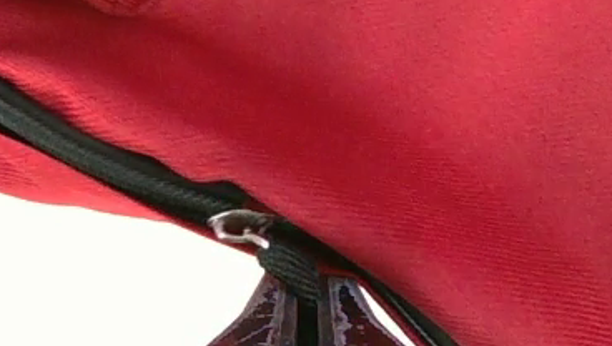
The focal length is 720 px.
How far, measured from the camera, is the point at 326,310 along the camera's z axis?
0.109 meters

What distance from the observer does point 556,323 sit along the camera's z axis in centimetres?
14.8

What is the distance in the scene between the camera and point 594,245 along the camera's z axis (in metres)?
0.149

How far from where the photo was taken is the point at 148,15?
15.8 centimetres

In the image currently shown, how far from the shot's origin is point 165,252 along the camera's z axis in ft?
0.733

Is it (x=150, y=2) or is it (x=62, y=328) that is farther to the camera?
(x=62, y=328)

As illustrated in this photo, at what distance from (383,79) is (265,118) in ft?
0.087

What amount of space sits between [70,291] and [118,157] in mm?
100

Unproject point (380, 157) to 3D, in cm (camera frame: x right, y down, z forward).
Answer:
(1.6, -0.3, 15.1)

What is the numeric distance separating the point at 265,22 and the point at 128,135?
3.8 centimetres

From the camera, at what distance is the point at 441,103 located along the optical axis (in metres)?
0.151

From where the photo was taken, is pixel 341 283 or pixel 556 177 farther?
pixel 556 177

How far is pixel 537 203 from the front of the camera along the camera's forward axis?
15.0 cm

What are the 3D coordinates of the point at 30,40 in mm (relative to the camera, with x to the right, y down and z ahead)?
(-55, -26, 145)

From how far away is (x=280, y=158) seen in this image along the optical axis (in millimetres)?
145

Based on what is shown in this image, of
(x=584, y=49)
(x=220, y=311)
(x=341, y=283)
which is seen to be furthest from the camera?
(x=220, y=311)

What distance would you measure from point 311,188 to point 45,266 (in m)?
0.120

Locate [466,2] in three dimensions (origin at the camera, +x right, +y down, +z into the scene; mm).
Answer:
(33, -35, 146)

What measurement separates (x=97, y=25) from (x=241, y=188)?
0.154ft

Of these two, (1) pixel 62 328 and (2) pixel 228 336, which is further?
(1) pixel 62 328

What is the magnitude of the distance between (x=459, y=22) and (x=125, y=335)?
148mm

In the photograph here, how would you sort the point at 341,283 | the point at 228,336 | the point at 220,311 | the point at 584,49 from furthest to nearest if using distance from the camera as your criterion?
the point at 220,311 > the point at 584,49 > the point at 341,283 > the point at 228,336

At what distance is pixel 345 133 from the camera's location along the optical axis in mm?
152
